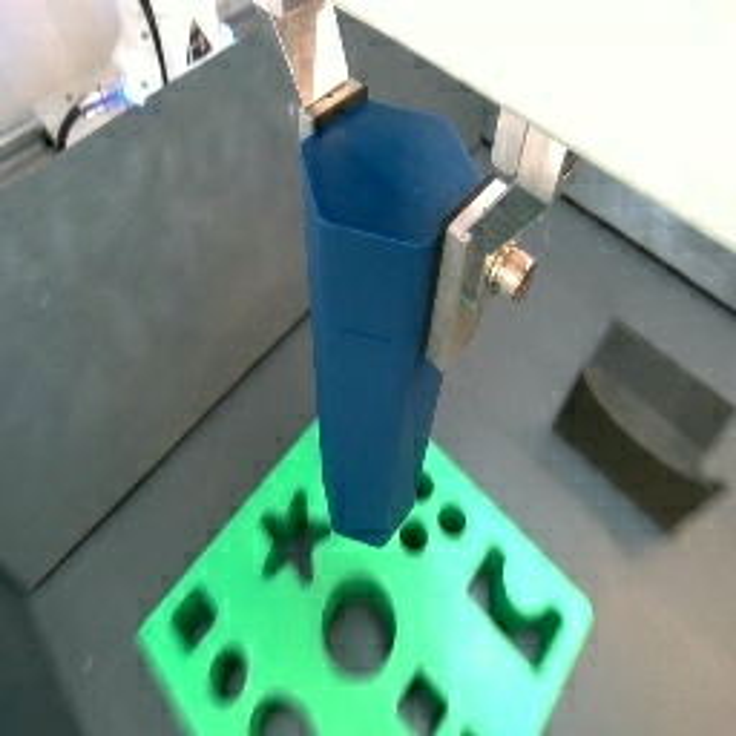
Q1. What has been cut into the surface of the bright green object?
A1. Holes of various shapes

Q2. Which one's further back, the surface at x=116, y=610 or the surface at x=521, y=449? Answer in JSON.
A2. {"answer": "surface at x=521, y=449"}

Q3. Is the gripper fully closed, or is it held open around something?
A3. Held open around something

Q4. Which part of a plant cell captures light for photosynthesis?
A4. Chloroplasts capture light for photosynthesis in a plant cell.

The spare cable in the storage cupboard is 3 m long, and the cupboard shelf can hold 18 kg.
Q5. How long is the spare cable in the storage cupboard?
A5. The spare cable is 3 m long.

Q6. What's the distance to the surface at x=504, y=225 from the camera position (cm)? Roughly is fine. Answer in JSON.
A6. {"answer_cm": 11}

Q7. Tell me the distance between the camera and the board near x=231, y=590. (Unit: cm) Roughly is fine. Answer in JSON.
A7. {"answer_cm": 33}

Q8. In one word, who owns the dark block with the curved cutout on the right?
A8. Unknown

